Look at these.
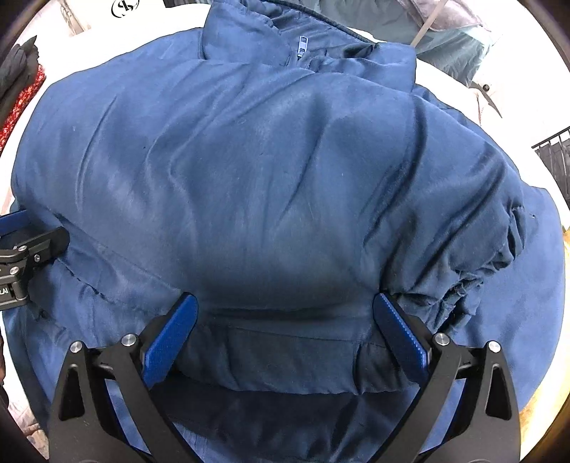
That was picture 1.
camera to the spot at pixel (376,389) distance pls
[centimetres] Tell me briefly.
Depth: 9.2 centimeters.

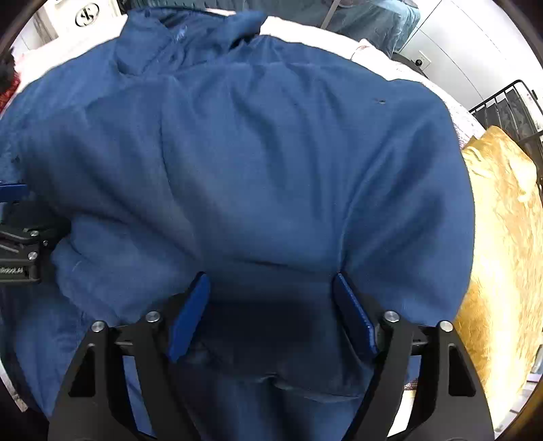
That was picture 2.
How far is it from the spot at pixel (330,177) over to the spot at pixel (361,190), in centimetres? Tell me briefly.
2.1 centimeters

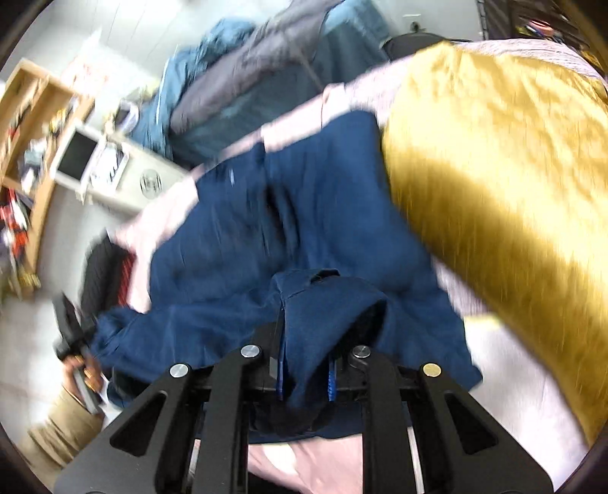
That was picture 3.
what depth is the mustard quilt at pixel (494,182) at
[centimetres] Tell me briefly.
Somewhere near 11.3 centimeters.

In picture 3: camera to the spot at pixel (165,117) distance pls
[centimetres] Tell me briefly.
About 110.2 centimeters from the camera.

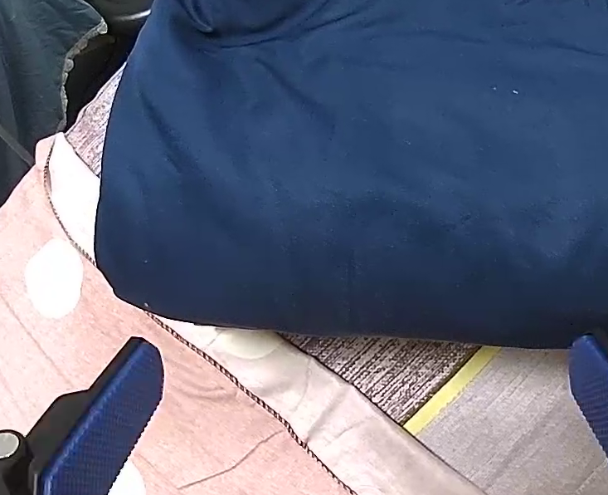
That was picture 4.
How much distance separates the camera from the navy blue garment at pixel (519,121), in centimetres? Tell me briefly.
It's about 20.6 centimeters away.

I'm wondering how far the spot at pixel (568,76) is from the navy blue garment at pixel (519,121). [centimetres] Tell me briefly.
Roughly 3.6 centimeters.

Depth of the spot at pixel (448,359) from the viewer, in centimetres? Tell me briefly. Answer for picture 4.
It's about 32.4 centimeters away.

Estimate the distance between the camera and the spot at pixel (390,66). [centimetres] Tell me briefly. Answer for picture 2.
Maybe 19.0 centimeters.

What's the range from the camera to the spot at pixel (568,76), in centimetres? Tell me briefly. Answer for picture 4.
Approximately 20.4 centimeters.

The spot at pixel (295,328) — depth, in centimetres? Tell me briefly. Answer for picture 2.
10.2 centimeters.

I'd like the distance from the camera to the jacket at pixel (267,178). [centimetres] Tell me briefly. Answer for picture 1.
Its depth is about 9.0 centimeters.

